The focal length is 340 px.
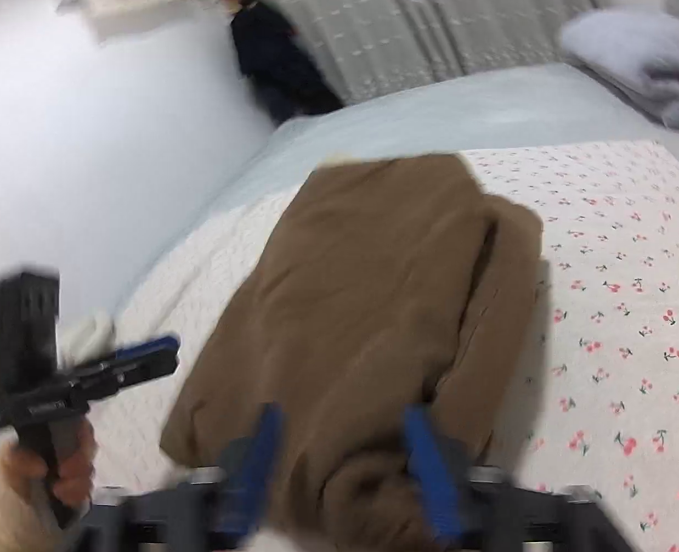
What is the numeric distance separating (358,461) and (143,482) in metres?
0.308

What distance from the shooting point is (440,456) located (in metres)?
0.077

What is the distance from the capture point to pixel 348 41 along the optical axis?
6.011 feet

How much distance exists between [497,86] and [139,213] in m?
1.499

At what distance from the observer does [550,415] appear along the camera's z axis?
17.3cm

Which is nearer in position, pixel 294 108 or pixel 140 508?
pixel 140 508

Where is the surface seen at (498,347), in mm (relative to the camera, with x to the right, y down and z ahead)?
(85, 36, 163)

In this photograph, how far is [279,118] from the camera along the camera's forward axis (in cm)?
208.3

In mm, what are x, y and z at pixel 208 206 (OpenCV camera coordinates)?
(-435, -241, 1059)

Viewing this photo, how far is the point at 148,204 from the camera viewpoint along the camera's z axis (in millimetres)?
1414

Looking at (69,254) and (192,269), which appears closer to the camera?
(192,269)

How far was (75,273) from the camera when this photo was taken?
1082 millimetres

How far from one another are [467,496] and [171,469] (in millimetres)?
334

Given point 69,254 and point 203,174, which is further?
point 203,174

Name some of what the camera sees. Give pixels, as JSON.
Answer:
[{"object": "curtain", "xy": [399, 10]}, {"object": "white wall", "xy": [42, 158]}]

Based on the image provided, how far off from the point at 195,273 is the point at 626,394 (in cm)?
69.2

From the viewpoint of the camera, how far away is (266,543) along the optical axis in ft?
0.611

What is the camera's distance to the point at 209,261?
657 mm
